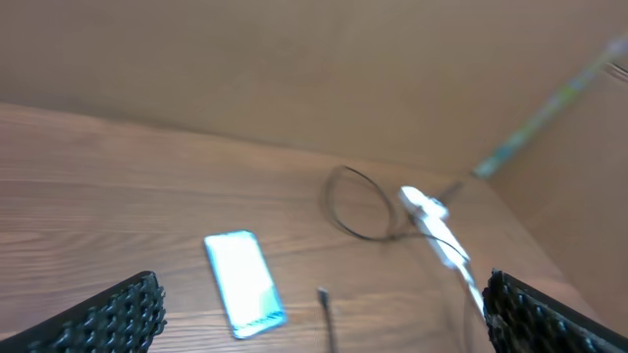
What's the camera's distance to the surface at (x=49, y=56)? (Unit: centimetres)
50.0 centimeters.
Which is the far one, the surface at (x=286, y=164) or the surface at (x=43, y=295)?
The surface at (x=286, y=164).
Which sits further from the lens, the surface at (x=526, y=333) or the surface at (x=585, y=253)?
The surface at (x=585, y=253).
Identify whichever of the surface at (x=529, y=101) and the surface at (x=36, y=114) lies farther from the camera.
The surface at (x=529, y=101).
